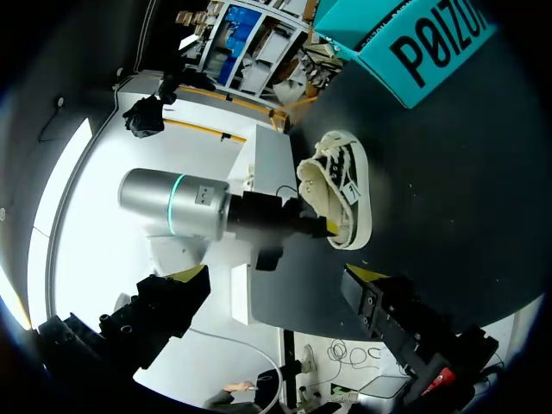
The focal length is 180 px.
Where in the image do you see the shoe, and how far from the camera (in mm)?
[345,185], 293 mm

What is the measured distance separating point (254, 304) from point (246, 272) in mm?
554

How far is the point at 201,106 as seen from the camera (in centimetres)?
188.2

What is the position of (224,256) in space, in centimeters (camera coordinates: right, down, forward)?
(-48.8, 47.9, 160.5)

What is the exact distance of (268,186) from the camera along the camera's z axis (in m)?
0.50

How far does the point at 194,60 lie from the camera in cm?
187.8

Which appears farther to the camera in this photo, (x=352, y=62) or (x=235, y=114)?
(x=235, y=114)

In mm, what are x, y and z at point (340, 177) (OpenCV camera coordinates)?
(107, -47, 295)

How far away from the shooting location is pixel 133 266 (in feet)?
3.75

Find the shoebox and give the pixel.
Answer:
(423, 44)

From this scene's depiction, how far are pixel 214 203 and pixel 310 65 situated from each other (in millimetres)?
1887

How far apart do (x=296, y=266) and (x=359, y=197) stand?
273 millimetres

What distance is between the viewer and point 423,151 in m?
0.21

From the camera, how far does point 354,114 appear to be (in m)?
0.37

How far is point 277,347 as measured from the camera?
143.2 cm

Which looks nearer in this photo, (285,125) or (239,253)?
(239,253)

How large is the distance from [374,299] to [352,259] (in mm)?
279

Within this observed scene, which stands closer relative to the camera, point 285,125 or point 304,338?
point 304,338

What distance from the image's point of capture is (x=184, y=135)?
1840mm
